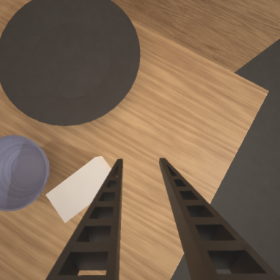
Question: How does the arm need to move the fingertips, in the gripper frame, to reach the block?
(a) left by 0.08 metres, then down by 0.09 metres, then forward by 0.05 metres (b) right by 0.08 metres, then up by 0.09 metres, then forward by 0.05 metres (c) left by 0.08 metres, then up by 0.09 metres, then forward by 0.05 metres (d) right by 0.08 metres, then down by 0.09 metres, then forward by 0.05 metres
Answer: (a)

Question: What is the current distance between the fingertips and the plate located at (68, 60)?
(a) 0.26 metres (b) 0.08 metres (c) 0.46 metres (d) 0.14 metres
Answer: (a)

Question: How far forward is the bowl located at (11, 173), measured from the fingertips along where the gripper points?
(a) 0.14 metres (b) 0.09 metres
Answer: (b)

